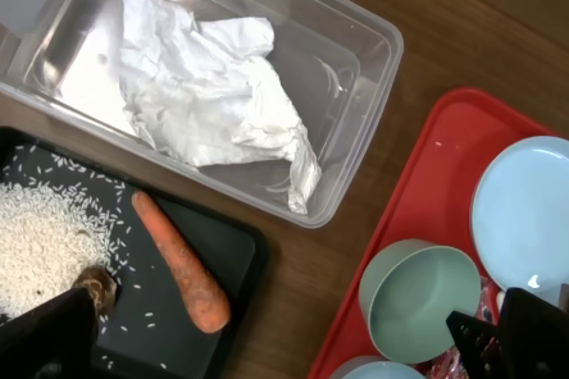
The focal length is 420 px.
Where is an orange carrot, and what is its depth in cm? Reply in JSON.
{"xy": [201, 293], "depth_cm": 37.3}
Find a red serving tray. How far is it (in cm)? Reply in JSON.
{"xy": [474, 124], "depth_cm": 46.7}
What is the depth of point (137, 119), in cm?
39.3
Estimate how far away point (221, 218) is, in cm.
41.0
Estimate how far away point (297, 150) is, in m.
0.405
